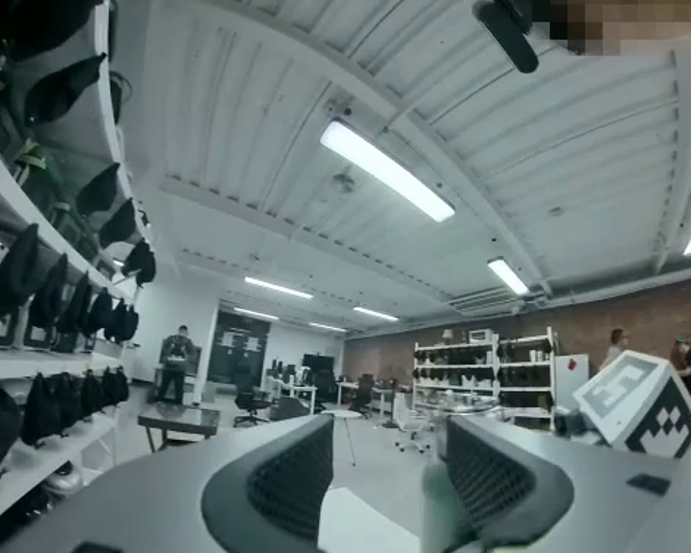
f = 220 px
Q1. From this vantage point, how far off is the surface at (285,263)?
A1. approximately 390.8 centimeters

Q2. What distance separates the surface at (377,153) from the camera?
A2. approximately 138.9 centimeters

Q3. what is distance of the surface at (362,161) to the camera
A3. approximately 146.0 centimeters

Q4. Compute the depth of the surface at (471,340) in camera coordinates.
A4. approximately 384.6 centimeters

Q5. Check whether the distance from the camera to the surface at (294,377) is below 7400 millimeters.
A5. yes

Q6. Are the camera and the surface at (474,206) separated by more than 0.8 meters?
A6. yes

